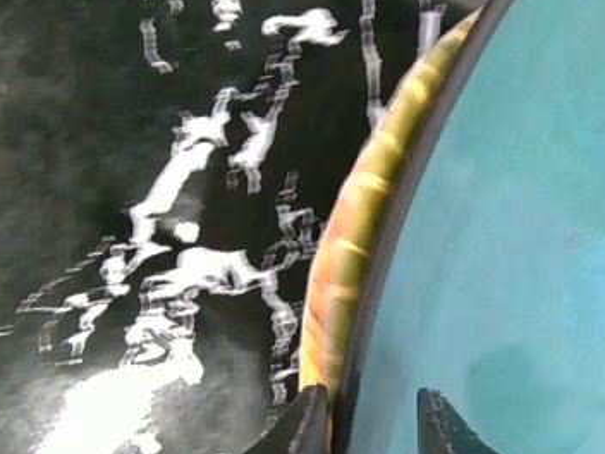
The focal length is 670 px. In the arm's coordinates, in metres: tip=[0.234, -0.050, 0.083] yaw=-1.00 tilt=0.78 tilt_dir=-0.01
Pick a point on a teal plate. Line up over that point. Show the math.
Teal plate: at (578, 219)
Where the gripper would land: (378, 402)
Offset right in the image ≈ 0.069 m
Offset up in the image ≈ 0.037 m
Image right, in the arm's axes = (cos(yaw), sin(yaw)) = (cos(-1.00), sin(-1.00)) = (0.540, -0.841)
Image up, in the arm's axes = (-sin(yaw), cos(yaw)) = (0.841, 0.540)
Move = offset right · image right + offset up · image up = 0.069 · (0.540, -0.841) + 0.037 · (0.841, 0.540) = (0.068, -0.038) m
Target = tip + move = (0.234, -0.050) + (0.068, -0.038) = (0.302, -0.088) m
Length of the move = √(0.068² + (-0.038)²) = 0.078 m
Already lined up (within 0.02 m)? 0.078 ≥ 0.02, so no
